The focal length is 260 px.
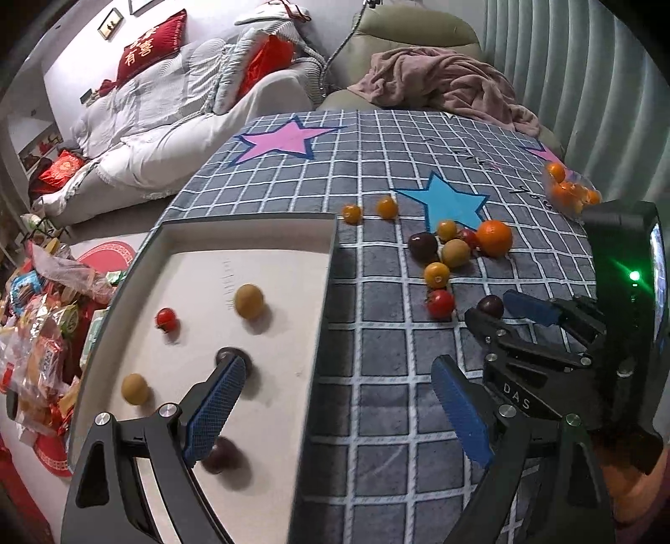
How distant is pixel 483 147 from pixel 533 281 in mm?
328

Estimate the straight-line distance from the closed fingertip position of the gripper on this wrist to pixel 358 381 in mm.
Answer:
52

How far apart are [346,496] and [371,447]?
0.04m

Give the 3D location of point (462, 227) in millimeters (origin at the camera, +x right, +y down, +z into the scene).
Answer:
(135, -64, 252)

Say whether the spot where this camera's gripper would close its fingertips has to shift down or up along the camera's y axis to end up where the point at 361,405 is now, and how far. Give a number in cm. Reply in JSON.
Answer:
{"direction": "down", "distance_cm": 4.5}

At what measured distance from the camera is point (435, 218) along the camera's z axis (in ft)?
0.86

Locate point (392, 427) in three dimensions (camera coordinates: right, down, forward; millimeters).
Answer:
(36, 93, 150)

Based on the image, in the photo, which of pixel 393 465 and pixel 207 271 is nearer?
pixel 393 465

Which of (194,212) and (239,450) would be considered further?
(194,212)

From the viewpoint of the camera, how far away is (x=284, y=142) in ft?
1.36

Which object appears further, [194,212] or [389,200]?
[194,212]

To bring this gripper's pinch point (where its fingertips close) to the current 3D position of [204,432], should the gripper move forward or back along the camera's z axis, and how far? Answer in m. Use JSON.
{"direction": "back", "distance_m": 0.064}

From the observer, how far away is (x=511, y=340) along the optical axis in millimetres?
130

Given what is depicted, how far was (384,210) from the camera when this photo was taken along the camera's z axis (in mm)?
258

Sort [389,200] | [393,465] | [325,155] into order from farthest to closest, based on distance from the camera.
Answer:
1. [325,155]
2. [389,200]
3. [393,465]

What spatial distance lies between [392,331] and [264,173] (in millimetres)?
294

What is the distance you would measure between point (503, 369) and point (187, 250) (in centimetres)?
30.9

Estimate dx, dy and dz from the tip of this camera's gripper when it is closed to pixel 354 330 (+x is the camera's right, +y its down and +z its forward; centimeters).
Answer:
(1.3, -0.2, 6.2)

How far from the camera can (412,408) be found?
156 mm

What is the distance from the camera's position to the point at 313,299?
8.26 inches

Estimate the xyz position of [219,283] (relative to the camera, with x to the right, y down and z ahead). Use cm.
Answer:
(-11.1, -0.3, 22.5)

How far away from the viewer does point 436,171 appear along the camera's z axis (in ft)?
1.06

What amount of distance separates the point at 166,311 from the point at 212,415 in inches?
6.20

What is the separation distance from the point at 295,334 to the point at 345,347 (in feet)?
0.13

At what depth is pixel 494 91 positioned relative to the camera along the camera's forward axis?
0.59 m

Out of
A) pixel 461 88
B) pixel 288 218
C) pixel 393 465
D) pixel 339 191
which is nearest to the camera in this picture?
pixel 393 465

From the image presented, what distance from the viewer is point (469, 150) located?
0.37 m
